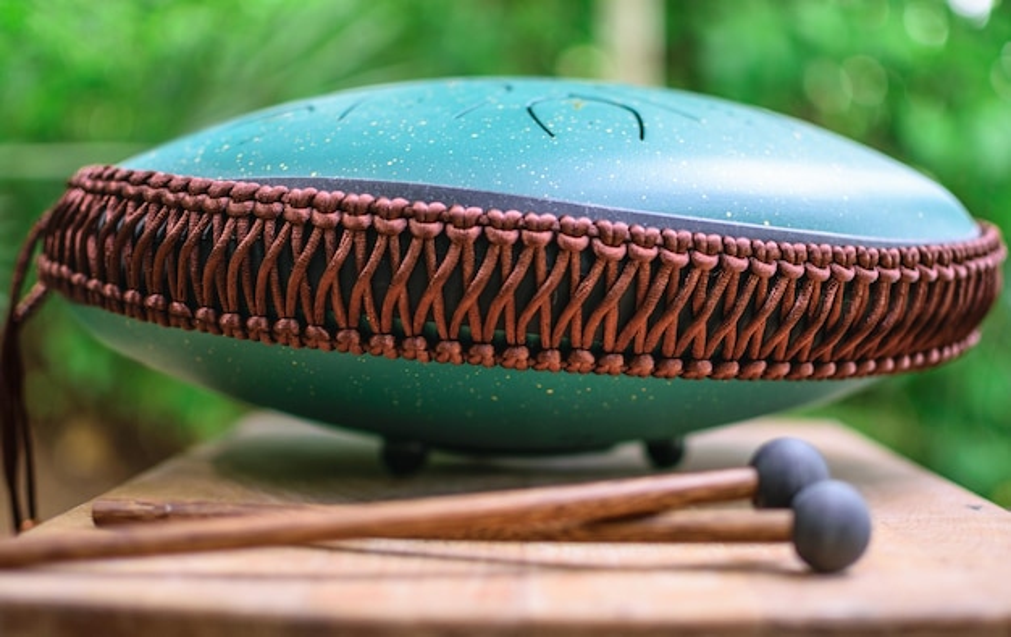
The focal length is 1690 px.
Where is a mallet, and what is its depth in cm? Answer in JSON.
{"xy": [803, 526], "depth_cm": 49.6}
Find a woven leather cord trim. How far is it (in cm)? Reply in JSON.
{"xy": [504, 283], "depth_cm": 53.1}
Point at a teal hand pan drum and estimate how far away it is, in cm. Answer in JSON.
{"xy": [524, 261], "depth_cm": 52.9}
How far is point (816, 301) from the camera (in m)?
0.557
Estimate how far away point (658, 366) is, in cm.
55.1
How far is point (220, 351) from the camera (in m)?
0.586
